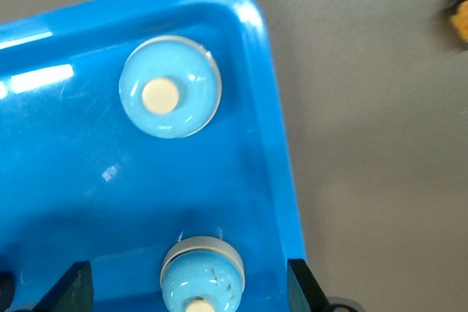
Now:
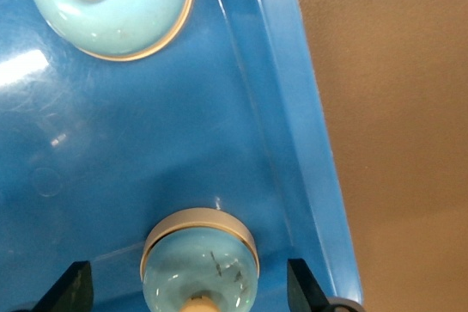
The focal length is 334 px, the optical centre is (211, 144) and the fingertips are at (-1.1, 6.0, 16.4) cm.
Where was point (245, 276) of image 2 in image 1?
[233, 288]
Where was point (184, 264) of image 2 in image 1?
[192, 275]
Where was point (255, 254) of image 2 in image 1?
[242, 273]
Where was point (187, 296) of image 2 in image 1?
[193, 297]
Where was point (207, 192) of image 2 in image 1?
[213, 225]
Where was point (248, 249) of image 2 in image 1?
[238, 269]
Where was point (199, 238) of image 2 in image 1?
[205, 258]
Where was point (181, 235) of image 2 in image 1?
[192, 254]
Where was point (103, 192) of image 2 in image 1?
[141, 218]
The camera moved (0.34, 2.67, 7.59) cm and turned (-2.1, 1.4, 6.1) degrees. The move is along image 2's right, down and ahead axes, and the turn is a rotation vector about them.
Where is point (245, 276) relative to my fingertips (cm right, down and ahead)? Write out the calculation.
In image 1: (233, 288)
Lens distortion: small
With the camera's turn undone = (233, 288) rotated by (2.1, -1.4, -6.1) degrees = (239, 271)
Disparity in x = 239 - 245 = -6 px, too small to triangulate
Estimated depth ≈ 15.5 cm
Right of the camera = (x - centre x) × depth / focal length = (245 - 211) × 15.5 / 334 = 1.6 cm
Down from the camera = (y - centre y) × depth / focal length = (276 - 144) × 15.5 / 334 = 6.1 cm
Offset = (right, down, depth) - fingertips = (1.6, 6.1, 15.5) - (-1.1, 6.0, 16.4) = (2.7, 0.1, -0.9) cm
Is that point where the fingertips would close? maybe
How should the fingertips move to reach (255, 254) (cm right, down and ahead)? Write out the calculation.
In image 1: (242, 273)
Lens distortion: small
With the camera's turn undone = (242, 273) rotated by (2.1, -1.4, -6.1) degrees = (246, 255)
Disparity in x = 246 - 255 = -9 px, too small to triangulate
Estimated depth ≈ 17.2 cm
Right of the camera = (x - centre x) × depth / focal length = (255 - 211) × 17.2 / 334 = 2.3 cm
Down from the camera = (y - centre y) × depth / focal length = (254 - 144) × 17.2 / 334 = 5.7 cm
Offset = (right, down, depth) - fingertips = (2.3, 5.7, 17.2) - (-1.1, 6.0, 16.4) = (3.4, -0.3, 0.8) cm
Is that point where the fingertips would close? maybe
